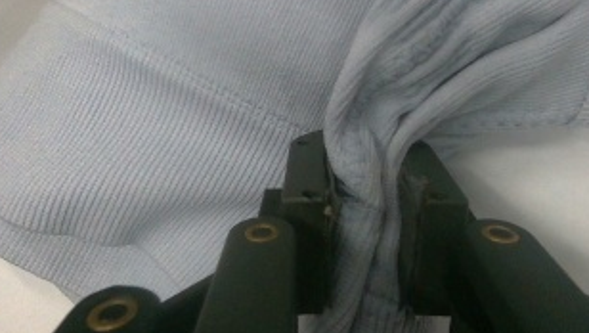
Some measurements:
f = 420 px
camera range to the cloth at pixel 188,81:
9.8 cm
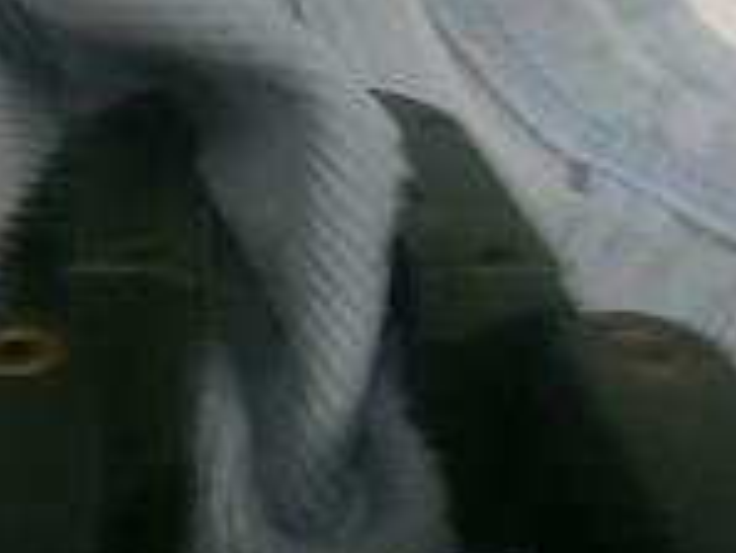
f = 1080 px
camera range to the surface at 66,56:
9.4 cm
